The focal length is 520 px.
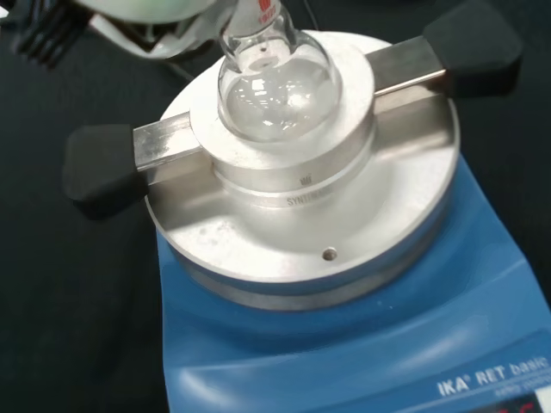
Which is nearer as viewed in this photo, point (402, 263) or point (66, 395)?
point (402, 263)

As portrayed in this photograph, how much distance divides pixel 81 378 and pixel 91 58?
0.275 meters

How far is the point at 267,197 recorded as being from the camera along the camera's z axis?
21.2 cm

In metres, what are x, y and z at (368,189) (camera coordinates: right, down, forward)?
(0.037, -0.007, 0.214)

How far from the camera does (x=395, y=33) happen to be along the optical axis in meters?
0.398

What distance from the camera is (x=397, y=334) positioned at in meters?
0.216

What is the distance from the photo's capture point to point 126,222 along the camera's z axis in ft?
1.151

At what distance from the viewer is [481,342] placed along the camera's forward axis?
209mm

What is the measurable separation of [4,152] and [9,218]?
0.066 m

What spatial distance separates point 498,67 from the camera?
0.206 meters

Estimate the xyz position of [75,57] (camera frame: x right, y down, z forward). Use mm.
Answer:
(-175, -130, 457)

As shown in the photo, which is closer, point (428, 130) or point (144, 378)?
point (428, 130)

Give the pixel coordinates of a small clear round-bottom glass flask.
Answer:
[273, 81]

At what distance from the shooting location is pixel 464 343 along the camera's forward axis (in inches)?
8.26

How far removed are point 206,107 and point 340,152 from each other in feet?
0.199

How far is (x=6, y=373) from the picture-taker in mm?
309

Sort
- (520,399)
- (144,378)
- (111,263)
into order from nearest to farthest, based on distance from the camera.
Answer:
(520,399) < (144,378) < (111,263)

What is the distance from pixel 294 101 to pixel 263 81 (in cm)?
1.4
